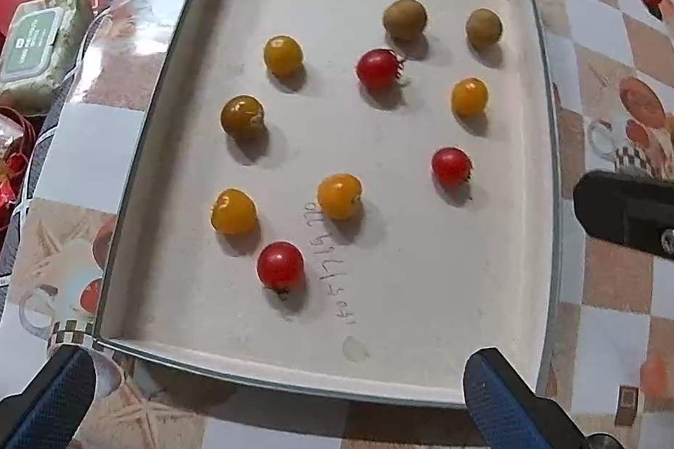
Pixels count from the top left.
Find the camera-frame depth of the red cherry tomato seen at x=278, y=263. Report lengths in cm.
20.1 cm
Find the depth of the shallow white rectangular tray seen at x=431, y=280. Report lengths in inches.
8.5 in
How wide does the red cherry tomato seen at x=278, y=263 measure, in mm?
22 mm
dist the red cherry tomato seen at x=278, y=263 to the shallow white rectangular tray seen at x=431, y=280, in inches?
3.1 in
